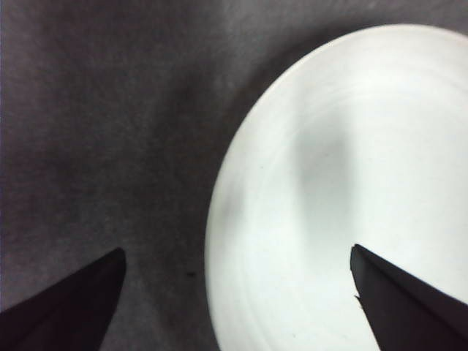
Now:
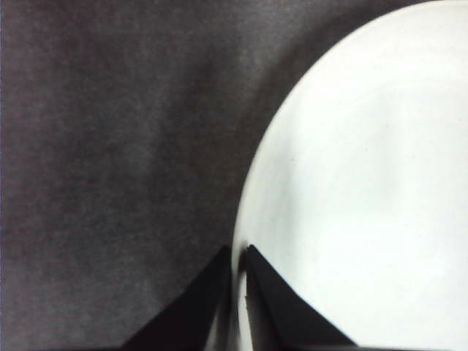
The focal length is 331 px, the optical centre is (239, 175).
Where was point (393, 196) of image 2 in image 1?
[356, 195]
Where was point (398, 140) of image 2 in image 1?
[356, 146]
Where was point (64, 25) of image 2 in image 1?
[63, 62]
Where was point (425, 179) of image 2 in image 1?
[384, 179]
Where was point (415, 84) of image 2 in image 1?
[367, 97]
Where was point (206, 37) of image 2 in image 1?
[185, 66]
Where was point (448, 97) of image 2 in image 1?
[398, 107]
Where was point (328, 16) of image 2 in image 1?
[289, 44]
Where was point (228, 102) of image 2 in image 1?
[206, 120]
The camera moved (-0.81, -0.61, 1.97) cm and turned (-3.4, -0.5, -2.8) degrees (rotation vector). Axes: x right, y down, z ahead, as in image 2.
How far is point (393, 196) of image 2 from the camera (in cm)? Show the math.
In image 1: (356, 195)
Lens distortion: small
With the camera's turn undone = (356, 195) rotated by (3.4, 0.5, 2.8) degrees = (358, 181)
Parallax in x = 358 - 393 = -35 px
Pixels from centre = 358 - 239 = 119 px
Depth = (focal length × move right - pixels from centre × move ahead) / parallax = (331 × (-0.81) - 119 × 1.97) / (-35) = (-268.11 - 234.43) / (-35) = -502.54 / (-35) = 14.4 cm
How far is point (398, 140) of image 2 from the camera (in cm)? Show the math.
In image 1: (356, 146)
Lens distortion: small
With the camera's turn undone = (356, 146) rotated by (3.4, 0.5, 2.8) degrees = (362, 132)
Parallax in x = 362 - 398 = -36 px
Pixels from centre = 362 - 239 = 123 px
Depth = (focal length × move right - pixels from centre × move ahead) / parallax = (331 × (-0.81) - 123 × 1.97) / (-36) = (-268.11 - 242.31) / (-36) = -510.42 / (-36) = 14.2 cm
